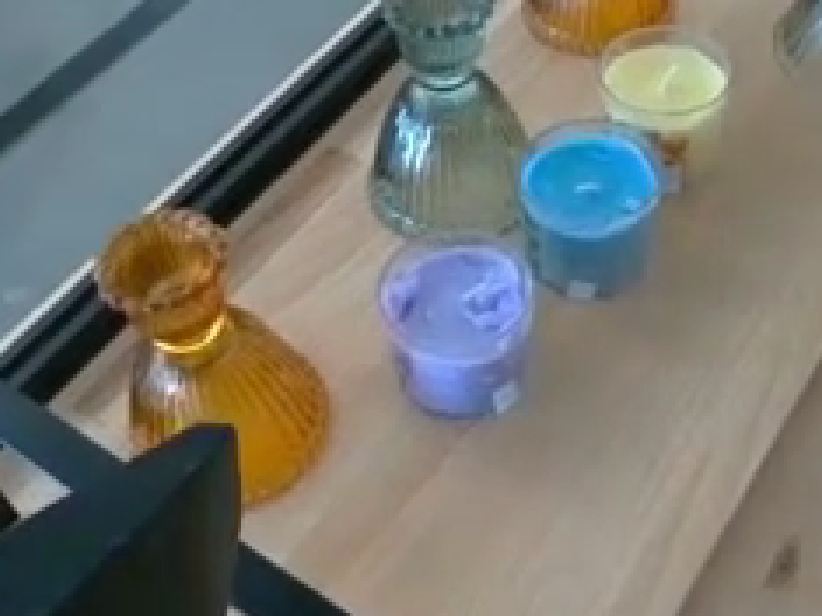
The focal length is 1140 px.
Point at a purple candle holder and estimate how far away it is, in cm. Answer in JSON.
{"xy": [456, 288], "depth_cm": 37.9}
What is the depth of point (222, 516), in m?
0.10
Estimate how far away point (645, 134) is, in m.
0.42
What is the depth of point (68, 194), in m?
1.74
